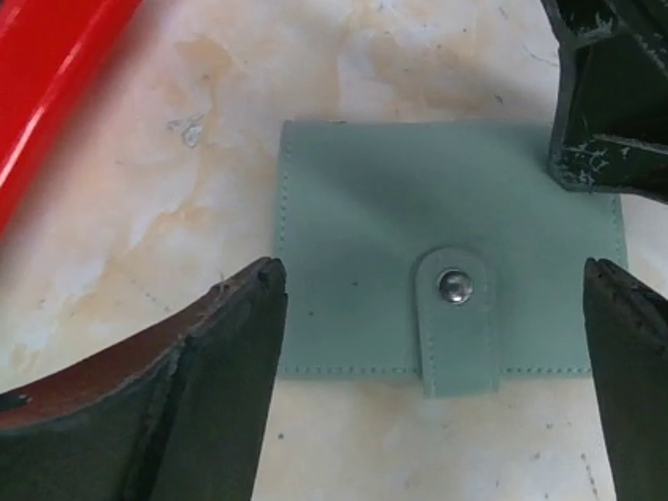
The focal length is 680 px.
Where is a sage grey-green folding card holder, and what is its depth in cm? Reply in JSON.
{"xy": [437, 243], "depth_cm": 20.6}
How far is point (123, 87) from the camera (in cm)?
22.3
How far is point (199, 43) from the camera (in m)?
0.228
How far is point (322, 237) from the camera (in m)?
0.205
